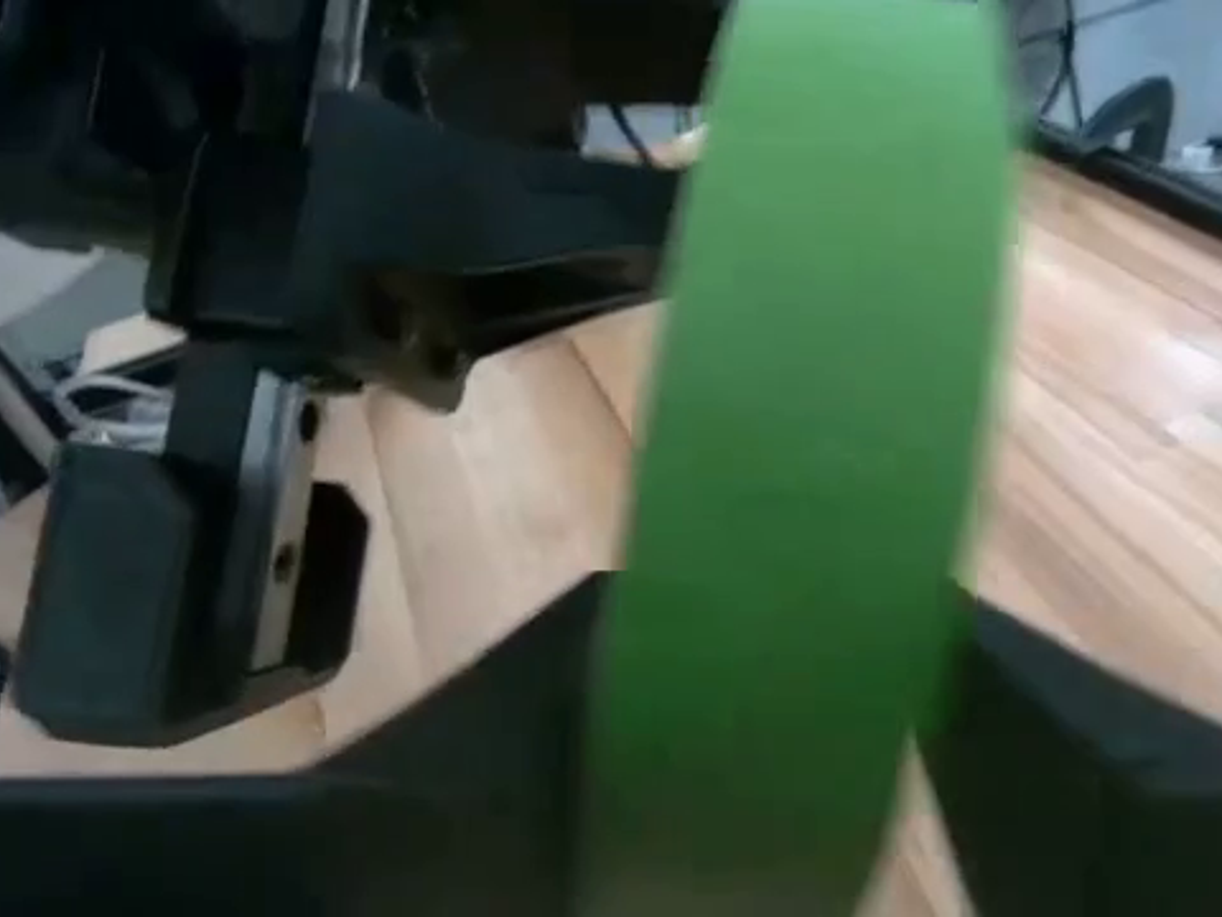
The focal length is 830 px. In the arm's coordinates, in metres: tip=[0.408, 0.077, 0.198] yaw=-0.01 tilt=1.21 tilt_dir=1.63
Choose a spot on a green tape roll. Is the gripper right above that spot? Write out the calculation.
Green tape roll: at (780, 625)
Where the gripper would land: (766, 605)
Error right in the image ≈ 0.002 m
Error up in the image ≈ -0.027 m
Image right, in the arm's axes = (cos(yaw), sin(yaw)) = (cos(-0.01), sin(-0.01)) = (1.000, -0.010)
Image up, in the arm's axes = (-sin(yaw), cos(yaw)) = (0.010, 1.000)
Move = error right × image right + error up × image up = 0.002 × (1.000, -0.010) + (-0.027) × (0.010, 1.000) = (0.002, -0.027) m
New position = tip + move = (0.408, 0.077) + (0.002, -0.027) = (0.410, 0.050) m
Length of the move = √(0.002² + (-0.027)²) = 0.027 m
Lined up (within 0.02 m)? 0.027 ≥ 0.02, so no
